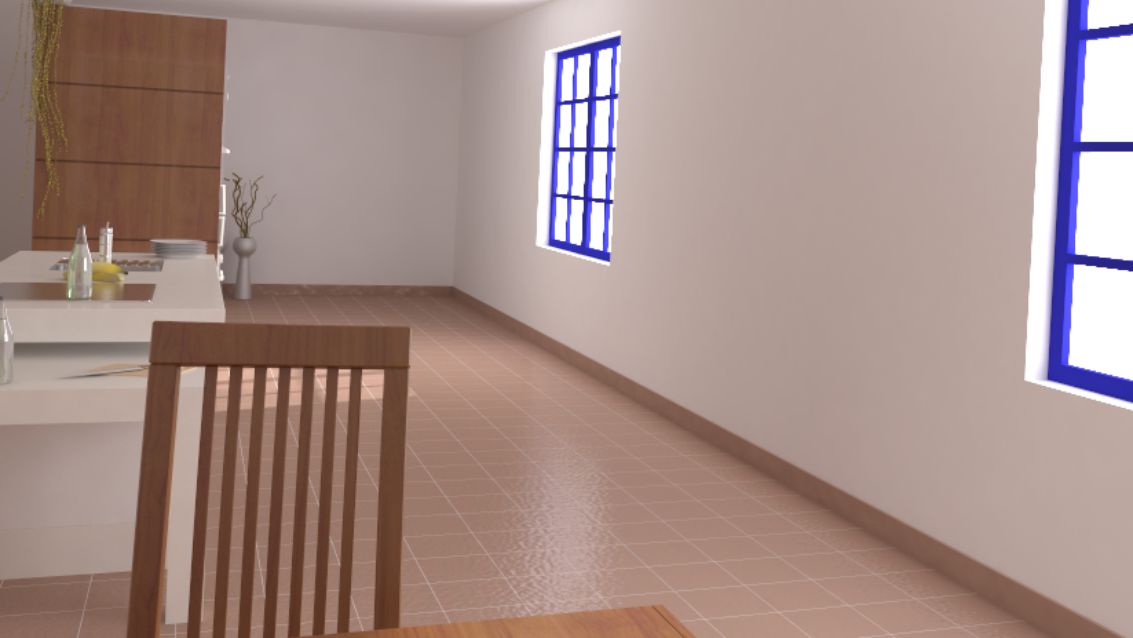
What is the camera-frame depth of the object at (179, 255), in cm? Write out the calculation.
Opposite edges: (152, 254), (207, 254)
Real size across the view: about 24.8 cm
Apparent size = 207 - 152 = 55 px
Focal length: about 1220 px
Distance = focal length * real size / apparent size = 1220 * 24.8 / 55 = 550.1 cm
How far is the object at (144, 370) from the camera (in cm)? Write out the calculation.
Opposite edges: (79, 373), (195, 369)
Real size across the view: about 33.3 cm
Apparent size = sqrt((195 - 79)^2 + (373 - 369)^2) = 116 px
Distance = focal length * real size / apparent size = 1220 * 33.3 / 116 = 350.2 cm
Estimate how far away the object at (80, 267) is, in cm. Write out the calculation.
Opposite edges: (80, 225), (80, 300)
Real size across the view: about 23.6 cm
Apparent size = 300 - 225 = 75 px
Distance = focal length * real size / apparent size = 1220 * 23.6 / 75 = 383.9 cm
